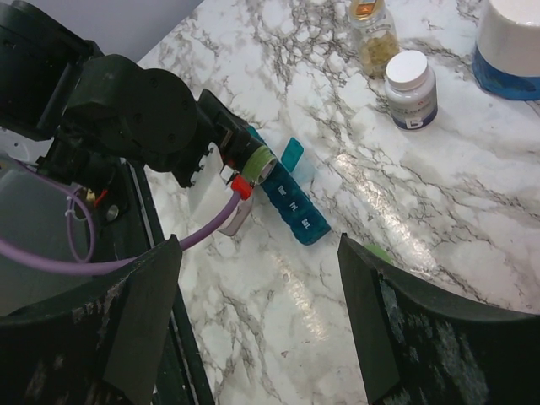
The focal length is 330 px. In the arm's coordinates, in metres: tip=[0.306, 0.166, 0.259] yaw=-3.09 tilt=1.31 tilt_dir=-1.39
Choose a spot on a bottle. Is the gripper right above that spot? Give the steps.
Bottle: pixel (409, 84)
Spot straight below the gripper: (367, 305)
Error right in the picture ~ 0.083 m
Error up in the picture ~ 0.194 m
Picture right, in the arm's axes = (cos(yaw), sin(yaw)) = (cos(-3.09), sin(-3.09)) = (-0.999, -0.052)
Picture up, in the arm's axes = (-sin(yaw), cos(yaw)) = (0.052, -0.999)
Move = error right * picture right + error up * picture up = 0.083 * (-0.999, -0.052) + 0.194 * (0.052, -0.999) = (-0.073, -0.198) m
New position = tip + move = (0.306, 0.166) + (-0.073, -0.198) = (0.233, -0.032) m
Distance to move = sqrt((-0.073)**2 + (-0.198)**2) = 0.211 m
Lined up (within 0.02 m)? 0.211 >= 0.02, so no
